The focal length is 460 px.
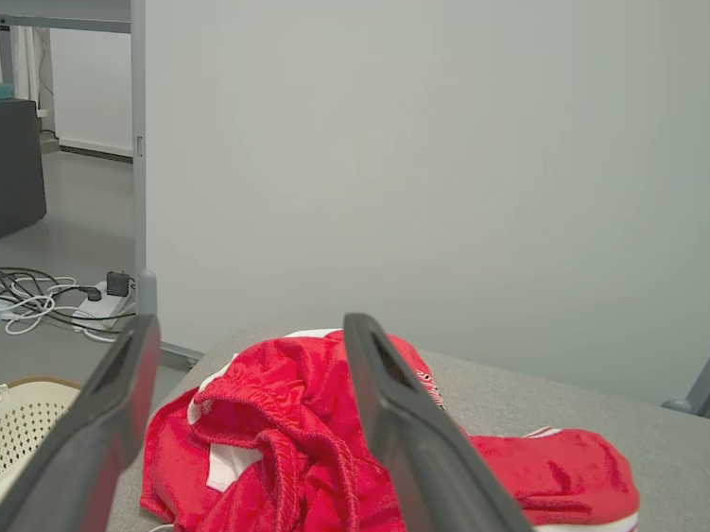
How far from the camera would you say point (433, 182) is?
0.749m

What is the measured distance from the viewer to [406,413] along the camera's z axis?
76mm

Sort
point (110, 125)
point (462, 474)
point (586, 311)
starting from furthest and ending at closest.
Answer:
point (110, 125) > point (586, 311) > point (462, 474)

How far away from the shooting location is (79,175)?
2573mm

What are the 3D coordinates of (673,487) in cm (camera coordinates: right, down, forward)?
(24.3, 17.1, 38.8)

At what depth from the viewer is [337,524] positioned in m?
0.228

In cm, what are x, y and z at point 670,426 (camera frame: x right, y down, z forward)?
(29.9, 15.5, 48.8)

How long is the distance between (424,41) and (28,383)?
2.626ft

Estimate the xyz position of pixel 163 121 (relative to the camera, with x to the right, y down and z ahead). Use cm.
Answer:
(-33.1, -25.4, 77.1)

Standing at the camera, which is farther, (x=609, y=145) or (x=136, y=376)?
(x=609, y=145)

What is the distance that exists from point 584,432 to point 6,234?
190.8 centimetres

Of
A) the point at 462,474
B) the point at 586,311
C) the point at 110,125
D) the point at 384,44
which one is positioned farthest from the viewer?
the point at 110,125

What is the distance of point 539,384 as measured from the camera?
1.710ft

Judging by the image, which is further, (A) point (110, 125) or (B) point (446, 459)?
(A) point (110, 125)

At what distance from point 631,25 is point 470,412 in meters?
0.549

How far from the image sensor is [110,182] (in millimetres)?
2507

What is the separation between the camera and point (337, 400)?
29.7cm

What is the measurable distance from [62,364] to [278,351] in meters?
0.892

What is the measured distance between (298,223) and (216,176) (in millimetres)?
167

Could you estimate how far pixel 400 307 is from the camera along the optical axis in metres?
0.818

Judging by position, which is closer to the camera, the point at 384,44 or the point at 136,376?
the point at 136,376

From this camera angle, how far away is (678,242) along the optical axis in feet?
2.406

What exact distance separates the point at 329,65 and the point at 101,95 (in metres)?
3.125
